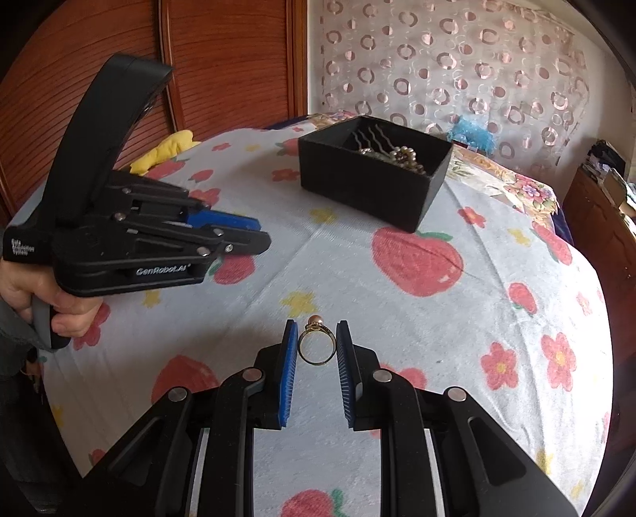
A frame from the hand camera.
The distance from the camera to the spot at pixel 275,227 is 209 millimetres.
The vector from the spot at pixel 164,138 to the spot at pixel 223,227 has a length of 898 millimetres.
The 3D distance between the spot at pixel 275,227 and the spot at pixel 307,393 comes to 139 millimetres.
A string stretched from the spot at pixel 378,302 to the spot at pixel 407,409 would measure 101 millimetres.
